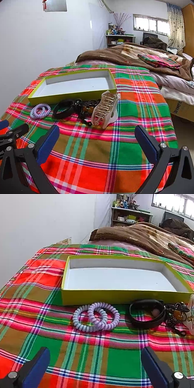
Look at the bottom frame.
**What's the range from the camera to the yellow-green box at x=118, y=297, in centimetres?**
21.4

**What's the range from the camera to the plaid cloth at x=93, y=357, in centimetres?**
14.7

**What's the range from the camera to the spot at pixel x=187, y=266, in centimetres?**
44.2

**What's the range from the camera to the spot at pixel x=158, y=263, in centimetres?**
34.3

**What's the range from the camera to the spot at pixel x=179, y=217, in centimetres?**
185.1

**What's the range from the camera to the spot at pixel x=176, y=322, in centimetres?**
19.4

